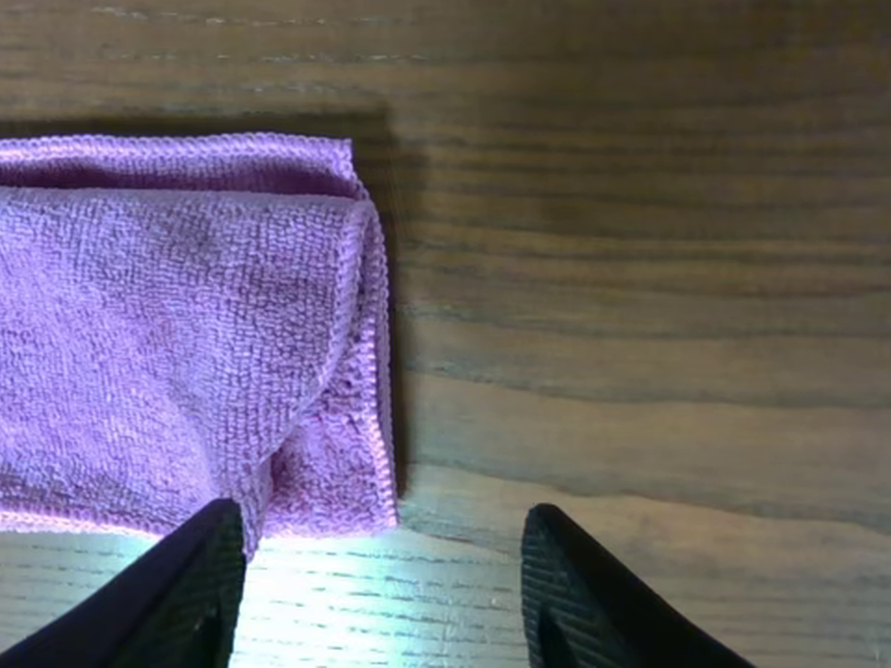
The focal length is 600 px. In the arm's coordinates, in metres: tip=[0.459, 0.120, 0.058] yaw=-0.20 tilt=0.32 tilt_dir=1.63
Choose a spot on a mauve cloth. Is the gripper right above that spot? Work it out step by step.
Mauve cloth: pixel (91, 355)
Spot straight below the gripper: (400, 448)
Offset right in the picture ≈ -0.074 m
Offset up in the picture ≈ 0.024 m
Picture right, in the arm's axes = (cos(yaw), sin(yaw)) = (cos(-0.20), sin(-0.20)) = (0.980, -0.199)
Picture up, in the arm's axes = (-sin(yaw), cos(yaw)) = (0.199, 0.980)
Move = offset right × picture right + offset up × picture up = -0.074 × (0.980, -0.199) + 0.024 × (0.199, 0.980) = (-0.068, 0.038) m
New position = tip + move = (0.459, 0.120) + (-0.068, 0.038) = (0.391, 0.158) m
Length of the move = √((-0.068)² + 0.038²) = 0.078 m
Lined up (within 0.02 m)? 0.078 ≥ 0.02, so no
